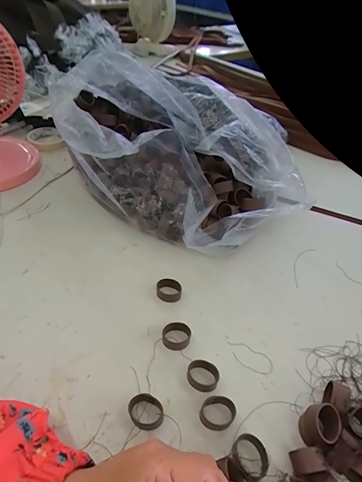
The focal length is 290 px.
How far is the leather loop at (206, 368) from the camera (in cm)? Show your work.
Edges: (186, 375), (219, 375)
Real size ≈ 3.7 cm
Size in pixels = 219 − 186 = 33 px
Depth = focal length × real size ÷ size in pixels = 290 × 3.7 ÷ 33 = 32.5 cm
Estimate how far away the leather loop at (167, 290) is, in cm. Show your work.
Edges: (156, 290), (181, 290)
Real size ≈ 3.7 cm
Size in pixels = 181 − 156 = 25 px
Depth = focal length × real size ÷ size in pixels = 290 × 3.7 ÷ 25 = 42.9 cm
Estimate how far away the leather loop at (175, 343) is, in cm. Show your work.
Edges: (162, 336), (191, 336)
Real size ≈ 3.6 cm
Size in pixels = 191 − 162 = 29 px
Depth = focal length × real size ÷ size in pixels = 290 × 3.6 ÷ 29 = 36.0 cm
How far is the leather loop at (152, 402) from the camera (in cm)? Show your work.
Edges: (146, 393), (146, 430)
Real size ≈ 3.9 cm
Size in pixels = 430 − 393 = 37 px
Depth = focal length × real size ÷ size in pixels = 290 × 3.9 ÷ 37 = 30.6 cm
